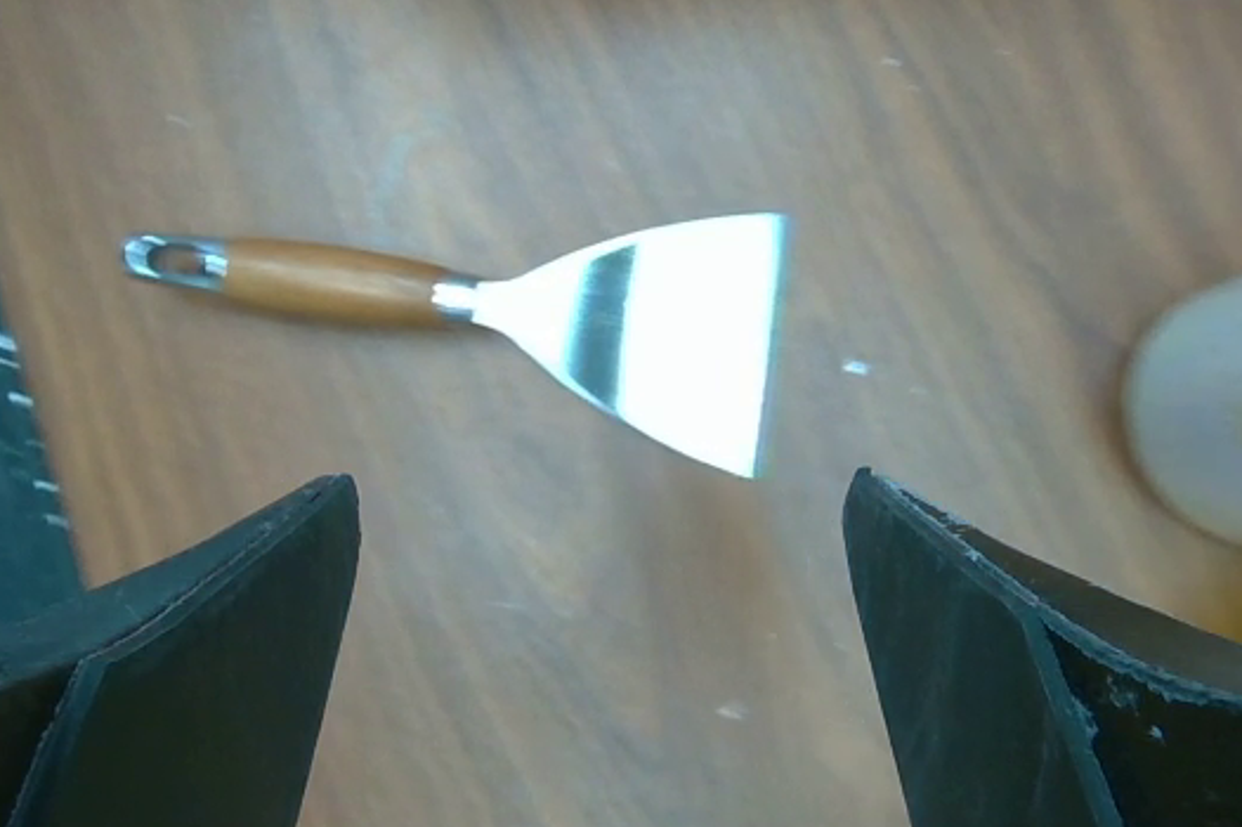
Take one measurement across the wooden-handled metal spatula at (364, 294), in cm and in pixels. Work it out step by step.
Real size ≈ 22.3 cm
Opposite edges: (126, 264), (770, 346)
Size in pixels = √((770 - 126)² + (346 - 264)²) = 649 px
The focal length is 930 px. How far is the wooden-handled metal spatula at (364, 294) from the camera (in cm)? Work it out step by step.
Depth = focal length · real size / size in pixels = 930 · 22.3 / 649 = 32.0 cm
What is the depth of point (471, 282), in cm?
31.4
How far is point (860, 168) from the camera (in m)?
0.31
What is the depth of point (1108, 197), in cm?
30.3
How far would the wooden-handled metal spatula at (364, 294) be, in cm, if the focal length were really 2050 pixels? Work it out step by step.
Depth = focal length · real size / size in pixels = 2050 · 22.3 / 649 = 70.4 cm
